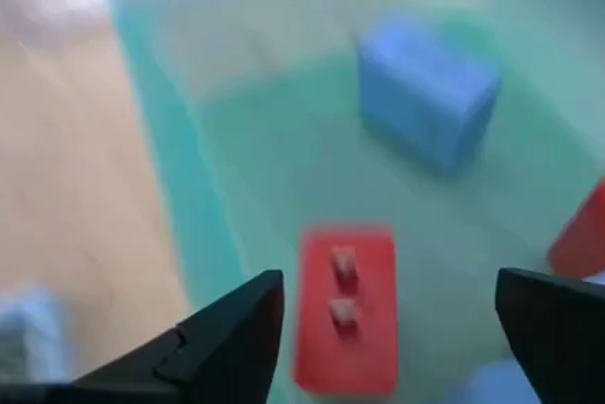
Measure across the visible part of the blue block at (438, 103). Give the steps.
True size ≈ 6.2 cm
Endpoints: (357, 57), (485, 130)
Size in the image = √((485 - 357)² + (130 - 57)²) = 147 px
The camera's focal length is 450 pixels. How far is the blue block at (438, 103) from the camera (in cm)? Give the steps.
Depth = focal length × true size / size in the image = 450 × 6.2 / 147 = 19.0 cm
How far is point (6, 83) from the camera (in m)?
0.256
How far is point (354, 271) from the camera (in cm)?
12.8
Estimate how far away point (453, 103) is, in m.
0.172
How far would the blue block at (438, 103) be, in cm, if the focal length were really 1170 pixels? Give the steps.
Depth = focal length × true size / size in the image = 1170 × 6.2 / 147 = 49.3 cm
